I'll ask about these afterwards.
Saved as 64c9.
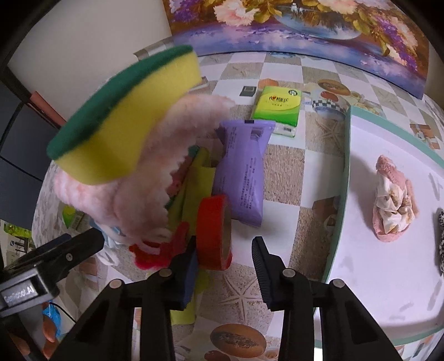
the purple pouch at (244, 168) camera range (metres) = 0.14
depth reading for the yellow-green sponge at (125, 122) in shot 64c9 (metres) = 0.05
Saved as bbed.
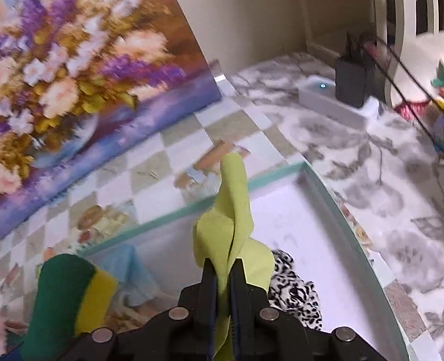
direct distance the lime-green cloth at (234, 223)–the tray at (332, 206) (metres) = 0.14
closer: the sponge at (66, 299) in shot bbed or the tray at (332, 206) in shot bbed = sponge
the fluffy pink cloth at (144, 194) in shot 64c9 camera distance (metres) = 0.09
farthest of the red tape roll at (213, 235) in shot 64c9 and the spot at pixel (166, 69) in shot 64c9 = red tape roll at (213, 235) in shot 64c9
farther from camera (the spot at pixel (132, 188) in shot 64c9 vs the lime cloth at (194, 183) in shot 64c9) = lime cloth at (194, 183) in shot 64c9
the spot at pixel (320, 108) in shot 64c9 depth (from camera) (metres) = 0.17
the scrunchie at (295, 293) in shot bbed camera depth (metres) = 0.17
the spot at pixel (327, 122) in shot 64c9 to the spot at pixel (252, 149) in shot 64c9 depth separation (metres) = 0.02
